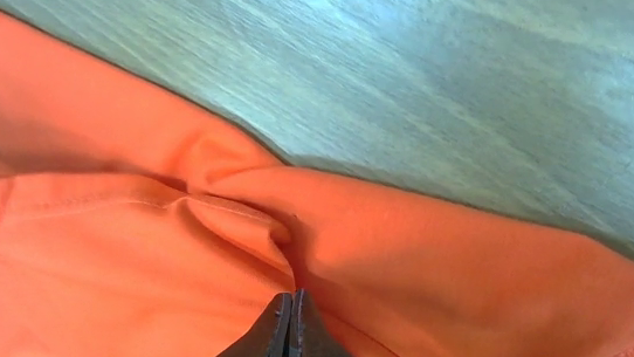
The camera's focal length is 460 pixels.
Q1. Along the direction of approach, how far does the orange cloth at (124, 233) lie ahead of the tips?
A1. Roughly 43 millimeters.

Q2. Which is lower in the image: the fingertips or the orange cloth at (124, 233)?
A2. The fingertips.

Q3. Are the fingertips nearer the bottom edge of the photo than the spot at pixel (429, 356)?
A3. No.

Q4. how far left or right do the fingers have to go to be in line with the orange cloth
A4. 70 millimeters left.

